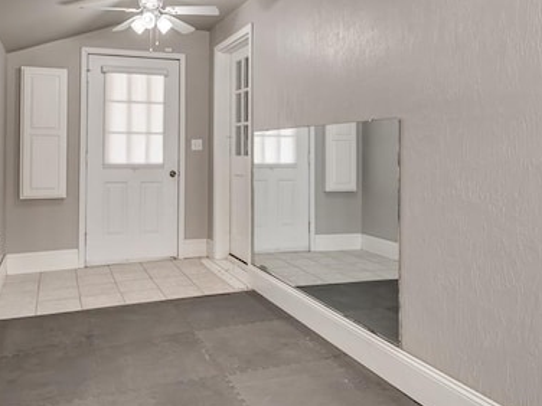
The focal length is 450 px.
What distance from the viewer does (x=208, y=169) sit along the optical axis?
192 inches

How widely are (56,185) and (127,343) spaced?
2.11m

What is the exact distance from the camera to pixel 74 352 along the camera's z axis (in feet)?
8.36

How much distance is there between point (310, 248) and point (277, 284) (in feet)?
1.40

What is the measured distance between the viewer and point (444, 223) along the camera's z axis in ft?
7.03

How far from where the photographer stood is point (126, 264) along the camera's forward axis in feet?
15.0

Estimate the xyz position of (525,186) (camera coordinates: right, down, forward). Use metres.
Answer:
(0.90, -0.07, 1.80)

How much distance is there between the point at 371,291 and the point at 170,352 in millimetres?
1173

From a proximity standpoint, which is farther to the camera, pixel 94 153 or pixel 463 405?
pixel 94 153

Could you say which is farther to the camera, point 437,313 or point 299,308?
point 299,308

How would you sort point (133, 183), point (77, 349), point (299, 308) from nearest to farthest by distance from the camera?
point (77, 349) < point (299, 308) < point (133, 183)

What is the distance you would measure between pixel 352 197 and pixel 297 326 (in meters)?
0.94

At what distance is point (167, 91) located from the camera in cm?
462

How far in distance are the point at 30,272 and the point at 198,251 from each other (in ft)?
5.56

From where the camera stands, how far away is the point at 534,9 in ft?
5.60

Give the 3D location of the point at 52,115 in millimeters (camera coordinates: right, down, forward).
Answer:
(-2090, -830, 4045)

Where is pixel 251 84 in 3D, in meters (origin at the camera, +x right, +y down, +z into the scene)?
(-0.17, -1.02, 3.81)

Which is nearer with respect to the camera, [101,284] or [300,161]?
[300,161]

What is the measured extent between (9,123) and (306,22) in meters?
2.92

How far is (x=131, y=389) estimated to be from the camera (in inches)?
87.1

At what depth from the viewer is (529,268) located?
1811 millimetres

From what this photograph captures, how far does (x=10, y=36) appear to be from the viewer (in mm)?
3413

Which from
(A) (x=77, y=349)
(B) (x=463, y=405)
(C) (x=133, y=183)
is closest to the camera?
(B) (x=463, y=405)
